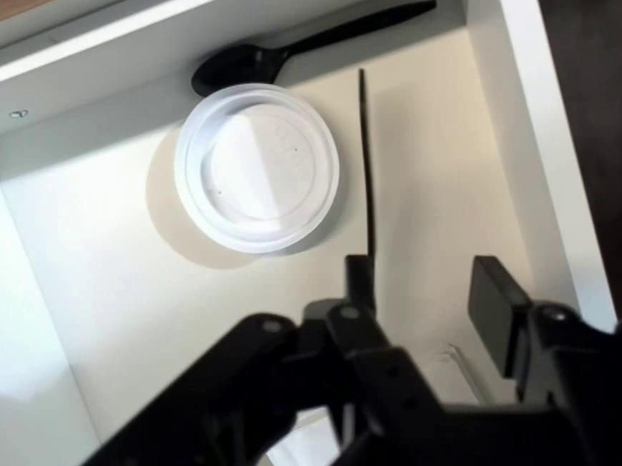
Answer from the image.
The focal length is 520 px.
Compute the norm of the vector from the black spoon seen at (x=242, y=65) to the white round dish seen at (x=256, y=169). (Unit: cm) -> 5.7 cm.
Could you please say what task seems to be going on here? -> A gripper seems to be picking up or placing items in an open white drawer.
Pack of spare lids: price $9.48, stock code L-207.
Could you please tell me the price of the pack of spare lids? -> The pack of spare lids costs $9.48.
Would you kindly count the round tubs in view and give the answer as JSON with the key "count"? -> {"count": 1}
The white round dish seen at (x=256, y=169) — depth, in cm? -> 29.9 cm.
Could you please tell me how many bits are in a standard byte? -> Eight bits
For this image, determine the depth of the point at (x=215, y=316). (Unit: cm) -> 32.2 cm.
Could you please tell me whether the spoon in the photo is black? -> Yes, the spoon is black.
